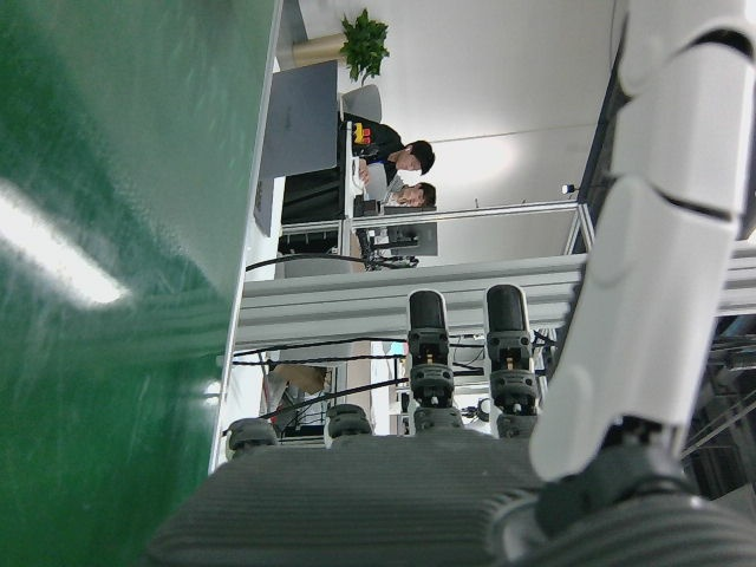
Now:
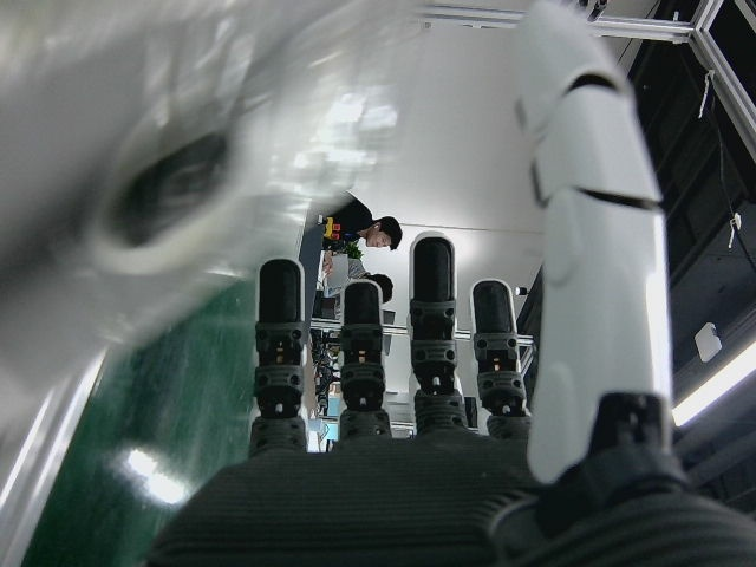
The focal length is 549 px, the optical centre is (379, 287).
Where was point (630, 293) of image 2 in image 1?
moved
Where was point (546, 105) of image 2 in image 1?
moved
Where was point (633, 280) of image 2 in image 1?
moved
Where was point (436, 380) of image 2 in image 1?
moved
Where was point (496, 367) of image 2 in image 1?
moved
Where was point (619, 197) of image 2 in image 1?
moved
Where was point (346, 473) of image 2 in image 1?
on the gripper
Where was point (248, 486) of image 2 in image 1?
on the gripper
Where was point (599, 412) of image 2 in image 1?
on the gripper
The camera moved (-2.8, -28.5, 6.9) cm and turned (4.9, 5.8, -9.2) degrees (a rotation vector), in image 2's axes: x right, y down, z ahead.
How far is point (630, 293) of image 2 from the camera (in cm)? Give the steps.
Match in image 1: it moved, so can't triangulate
Depth ≈ 9.3 cm
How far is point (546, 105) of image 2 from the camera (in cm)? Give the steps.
Match in image 1: it moved, so can't triangulate
Depth ≈ 11.3 cm
